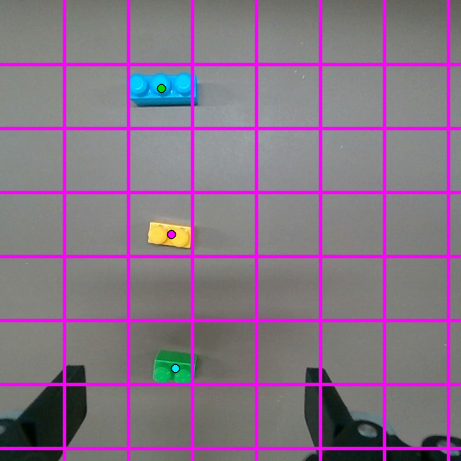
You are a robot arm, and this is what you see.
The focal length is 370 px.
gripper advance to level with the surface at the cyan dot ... 0.385 m
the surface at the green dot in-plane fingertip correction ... left 0.073 m and up 0.233 m
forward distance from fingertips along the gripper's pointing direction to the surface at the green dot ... 0.373 m
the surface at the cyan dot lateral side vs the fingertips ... left
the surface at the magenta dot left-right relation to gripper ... left
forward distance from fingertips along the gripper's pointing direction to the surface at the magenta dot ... 0.376 m
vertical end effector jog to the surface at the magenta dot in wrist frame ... up 0.029 m
